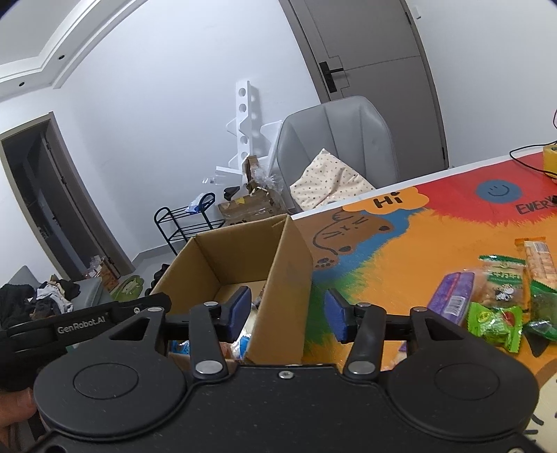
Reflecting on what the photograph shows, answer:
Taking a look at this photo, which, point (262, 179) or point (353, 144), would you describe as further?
point (262, 179)

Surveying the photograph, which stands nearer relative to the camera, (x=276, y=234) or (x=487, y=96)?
(x=276, y=234)

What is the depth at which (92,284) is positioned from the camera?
1.261m

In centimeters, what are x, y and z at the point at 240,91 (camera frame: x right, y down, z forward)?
(-32.9, -99.4, 166.1)

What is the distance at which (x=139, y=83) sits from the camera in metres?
1.691

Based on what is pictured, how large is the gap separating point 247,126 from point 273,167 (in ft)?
1.170

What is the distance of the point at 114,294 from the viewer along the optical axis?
2.245 m

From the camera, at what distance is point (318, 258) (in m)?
0.400

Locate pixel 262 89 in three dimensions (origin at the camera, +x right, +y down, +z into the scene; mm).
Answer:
(-172, -1021, 1692)

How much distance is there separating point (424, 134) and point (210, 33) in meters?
1.807

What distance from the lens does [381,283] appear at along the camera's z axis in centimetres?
30.5

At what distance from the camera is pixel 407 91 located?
1.566m

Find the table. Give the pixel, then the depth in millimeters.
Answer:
[434,237], 333 millimeters

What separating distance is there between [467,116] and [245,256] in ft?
5.315

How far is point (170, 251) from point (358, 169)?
2.189 meters

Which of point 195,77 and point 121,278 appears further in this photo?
point 121,278

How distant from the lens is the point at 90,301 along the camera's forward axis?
1.170 m

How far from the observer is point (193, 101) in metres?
1.766
